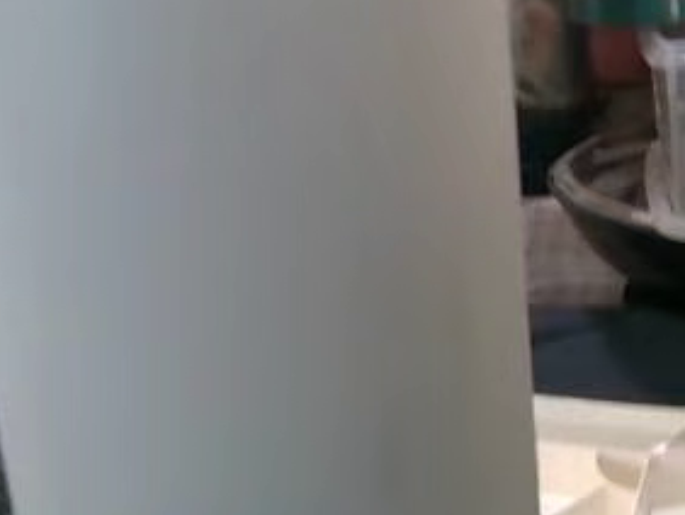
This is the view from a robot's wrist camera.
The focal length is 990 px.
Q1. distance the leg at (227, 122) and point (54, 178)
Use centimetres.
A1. 1.1

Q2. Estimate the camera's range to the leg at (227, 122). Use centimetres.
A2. 6.3

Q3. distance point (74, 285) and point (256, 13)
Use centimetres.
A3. 2.0

